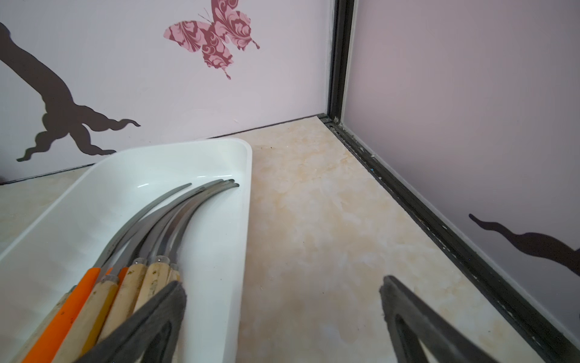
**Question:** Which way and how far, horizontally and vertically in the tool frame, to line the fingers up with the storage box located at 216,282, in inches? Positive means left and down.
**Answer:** (3.1, 4.8)

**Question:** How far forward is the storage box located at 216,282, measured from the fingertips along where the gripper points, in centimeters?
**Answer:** 9.7

